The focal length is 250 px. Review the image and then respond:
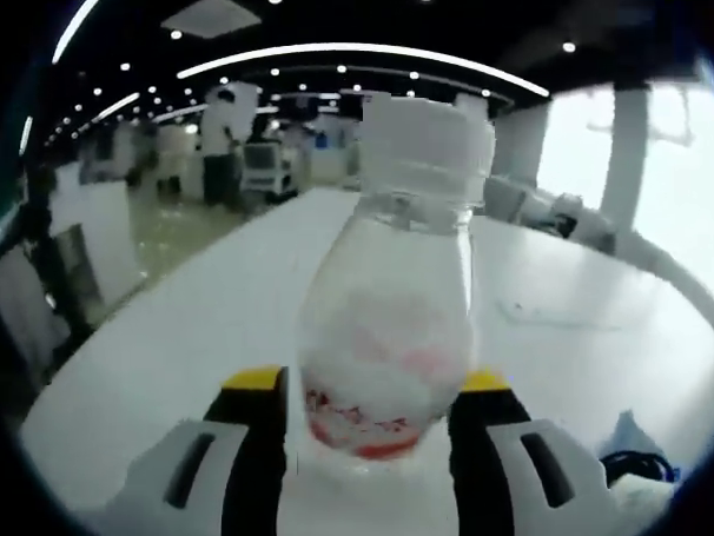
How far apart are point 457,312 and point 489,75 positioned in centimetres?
531.6

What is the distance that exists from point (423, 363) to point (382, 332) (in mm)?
15

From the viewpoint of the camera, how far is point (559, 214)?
6.396 feet

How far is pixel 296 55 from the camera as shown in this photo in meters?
3.360

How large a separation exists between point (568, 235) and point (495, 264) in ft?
6.781

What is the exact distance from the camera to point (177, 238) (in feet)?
6.781

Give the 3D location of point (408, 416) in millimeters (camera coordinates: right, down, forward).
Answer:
(16, 48, 70)

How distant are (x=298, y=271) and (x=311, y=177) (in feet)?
15.790

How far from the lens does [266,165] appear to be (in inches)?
90.90

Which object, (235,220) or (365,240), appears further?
(235,220)

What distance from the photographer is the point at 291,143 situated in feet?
9.912

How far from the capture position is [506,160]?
432.1 centimetres

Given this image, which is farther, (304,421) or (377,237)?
(304,421)

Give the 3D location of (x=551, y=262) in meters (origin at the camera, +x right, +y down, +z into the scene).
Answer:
(0.492, -0.013, 0.492)

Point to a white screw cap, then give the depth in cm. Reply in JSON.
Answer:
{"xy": [422, 149], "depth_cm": 4.9}

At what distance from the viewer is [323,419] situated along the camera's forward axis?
0.080 metres

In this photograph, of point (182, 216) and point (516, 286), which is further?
point (182, 216)

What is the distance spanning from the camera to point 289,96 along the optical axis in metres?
2.669
